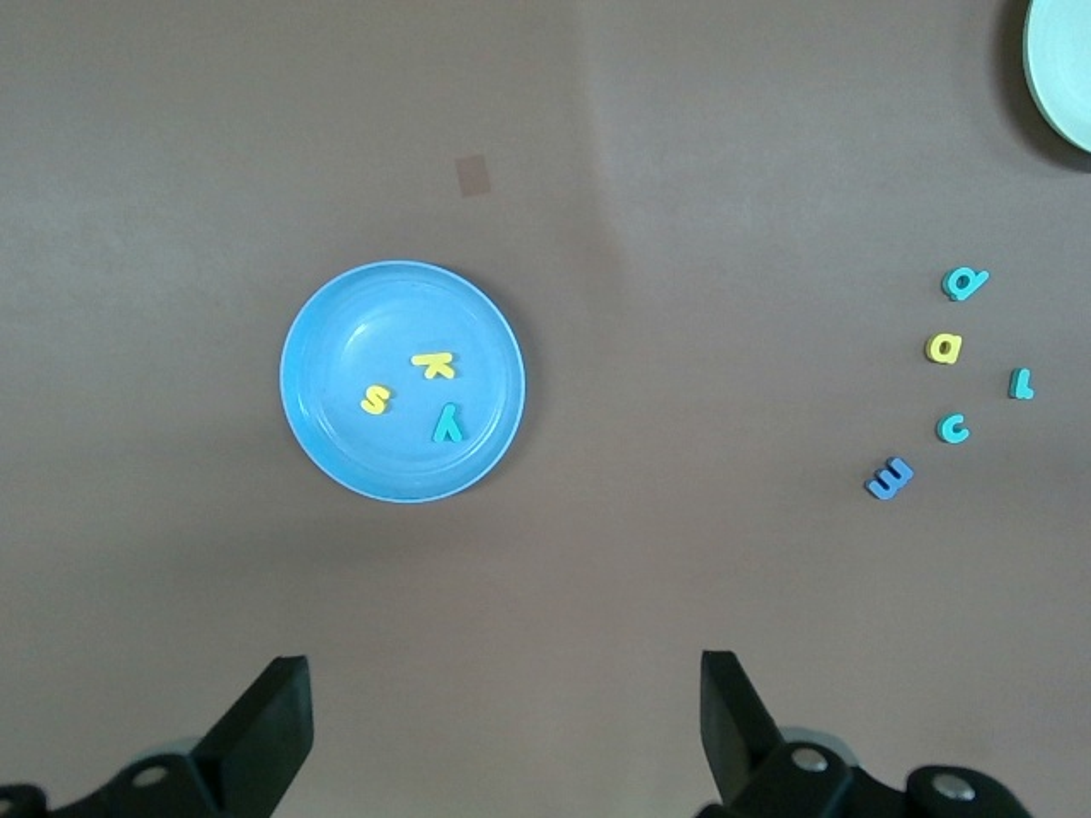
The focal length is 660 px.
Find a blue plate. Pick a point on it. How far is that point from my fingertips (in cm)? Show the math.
Where the fingertips would meet: pixel (509, 666), depth ~ 16.4 cm
Blue plate: pixel (403, 426), depth ~ 56.2 cm
Forward = object depth - fingertip depth = 56.2 - 16.4 = 39.8 cm
Right of the fingertips ~ -11.5 cm
Down from the fingertips ~ -5.3 cm
Distance = sqrt(forward**2 + right**2 + down**2) = sqrt(39.8**2 + (-11.5)**2 + (-5.3)**2) = 41.8 cm
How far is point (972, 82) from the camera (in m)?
0.523
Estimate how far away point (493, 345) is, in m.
0.547
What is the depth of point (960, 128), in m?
0.530
